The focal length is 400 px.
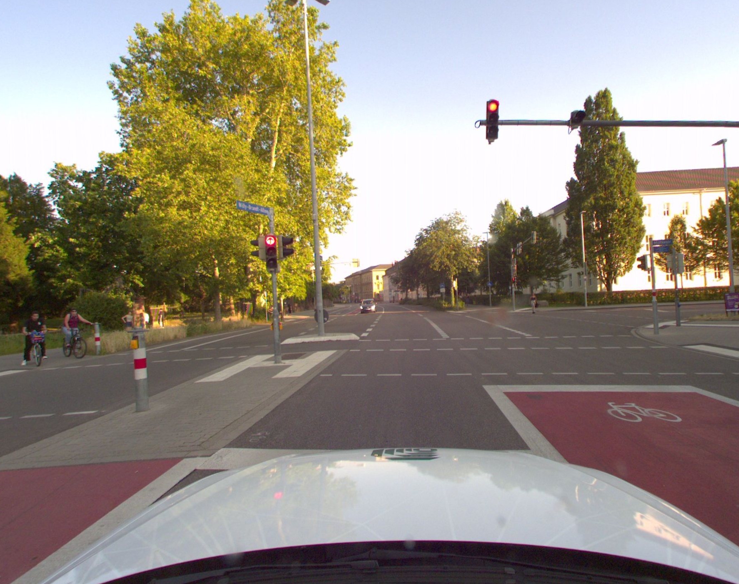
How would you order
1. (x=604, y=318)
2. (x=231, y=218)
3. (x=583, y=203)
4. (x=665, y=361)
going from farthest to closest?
(x=583, y=203)
(x=231, y=218)
(x=604, y=318)
(x=665, y=361)

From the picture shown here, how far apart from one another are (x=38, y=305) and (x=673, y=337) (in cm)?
5592

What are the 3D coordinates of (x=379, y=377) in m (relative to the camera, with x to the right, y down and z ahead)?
(0.22, 1.63, 7.83)

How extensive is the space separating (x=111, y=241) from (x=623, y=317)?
47.6 meters

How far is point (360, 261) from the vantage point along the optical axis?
138 feet

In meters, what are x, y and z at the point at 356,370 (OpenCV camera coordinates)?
(-0.25, 1.66, 8.64)

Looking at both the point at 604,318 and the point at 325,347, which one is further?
the point at 604,318

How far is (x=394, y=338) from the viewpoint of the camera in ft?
50.8

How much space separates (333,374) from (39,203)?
55.5 m

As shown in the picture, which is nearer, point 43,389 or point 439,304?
point 43,389

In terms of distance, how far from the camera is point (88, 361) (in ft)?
48.7

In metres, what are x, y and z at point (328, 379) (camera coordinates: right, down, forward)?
(-0.75, 1.64, 7.72)

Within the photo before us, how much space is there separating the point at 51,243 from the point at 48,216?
1242 cm

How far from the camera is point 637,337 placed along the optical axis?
1334 cm

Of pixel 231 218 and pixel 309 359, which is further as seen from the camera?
pixel 231 218

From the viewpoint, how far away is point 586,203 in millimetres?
38636

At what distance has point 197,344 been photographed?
18297 millimetres

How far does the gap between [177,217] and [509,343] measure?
70.8 ft

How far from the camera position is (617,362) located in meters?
8.82

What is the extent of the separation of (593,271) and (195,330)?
38748mm

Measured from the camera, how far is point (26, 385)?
396 inches

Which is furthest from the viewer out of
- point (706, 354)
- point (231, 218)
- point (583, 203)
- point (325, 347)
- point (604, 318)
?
point (583, 203)

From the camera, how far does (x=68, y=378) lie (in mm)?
10790
